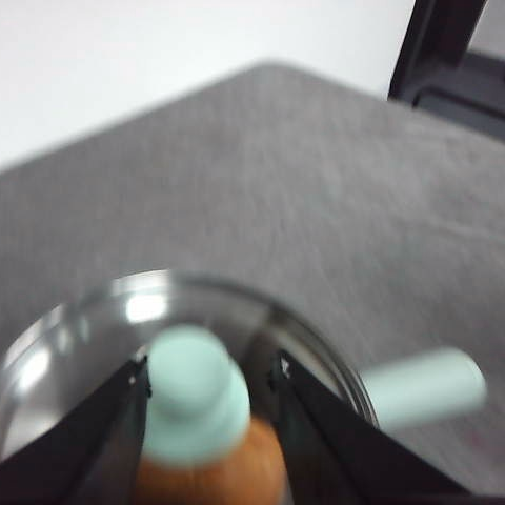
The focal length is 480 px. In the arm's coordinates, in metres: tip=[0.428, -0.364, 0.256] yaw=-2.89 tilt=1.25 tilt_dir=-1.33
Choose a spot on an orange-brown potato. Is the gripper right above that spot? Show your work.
Orange-brown potato: at (209, 472)
Going straight down, the gripper lands at: (209, 501)
Offset right in the picture ≈ -0.001 m
Offset up in the picture ≈ 0.009 m
Picture right, in the arm's axes = (cos(yaw), sin(yaw)) = (cos(-2.89), sin(-2.89)) = (-0.969, -0.249)
Picture up, in the arm's axes = (-sin(yaw), cos(yaw)) = (0.249, -0.969)
Move = offset right · picture right + offset up · picture up = -0.001 · (-0.969, -0.249) + 0.009 · (0.249, -0.969) = (0.003, -0.008) m
Goal = tip + move = (0.428, -0.364) + (0.003, -0.008) = (0.431, -0.372) m
Distance to move = √(0.003² + (-0.008)²) = 0.009 m
Lined up (within 0.02 m)? 0.009 < 0.02, so yes
